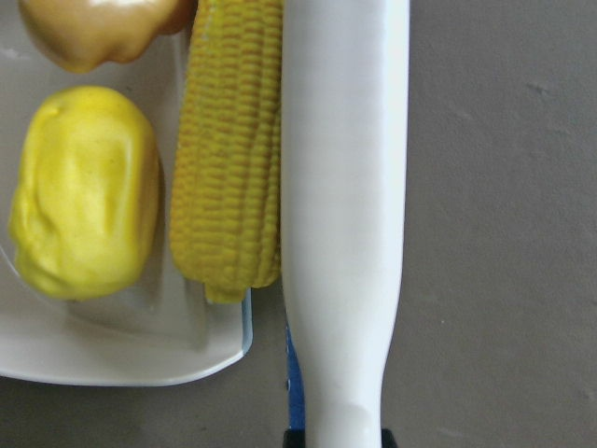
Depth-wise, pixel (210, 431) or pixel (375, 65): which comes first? Pixel (375, 65)
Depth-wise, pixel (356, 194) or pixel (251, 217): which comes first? Pixel (356, 194)
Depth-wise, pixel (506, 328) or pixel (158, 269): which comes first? Pixel (506, 328)
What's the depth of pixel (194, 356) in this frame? 22.2cm
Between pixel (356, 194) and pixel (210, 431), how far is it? 18.4cm
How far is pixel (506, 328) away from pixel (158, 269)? 17.2cm
